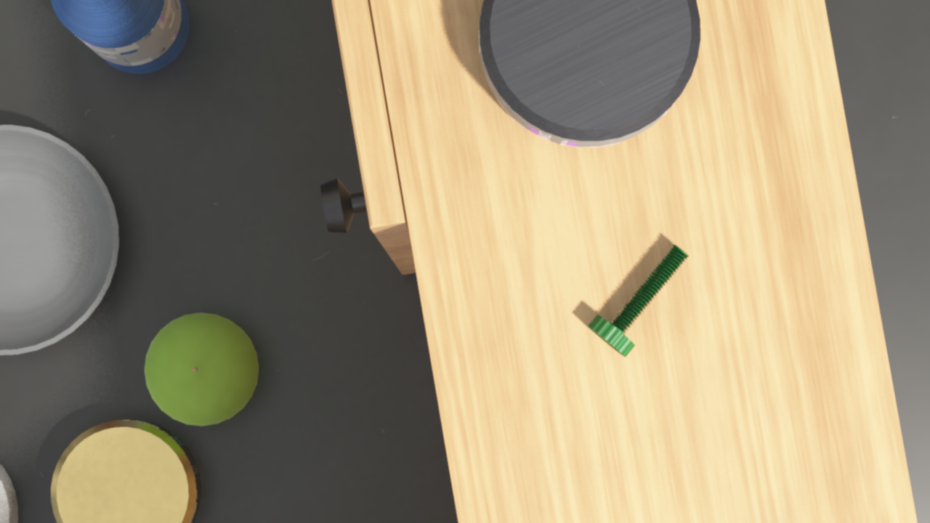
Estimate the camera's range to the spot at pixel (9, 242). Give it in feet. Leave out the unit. 4.6
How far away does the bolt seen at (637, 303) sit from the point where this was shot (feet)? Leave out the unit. 3.0
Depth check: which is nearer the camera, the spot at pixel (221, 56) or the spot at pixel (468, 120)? spot at pixel (468, 120)
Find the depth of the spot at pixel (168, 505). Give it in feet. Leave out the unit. 4.5
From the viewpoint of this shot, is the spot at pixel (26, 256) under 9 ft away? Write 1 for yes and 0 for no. 1
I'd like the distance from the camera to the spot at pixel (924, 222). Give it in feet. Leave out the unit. 4.7
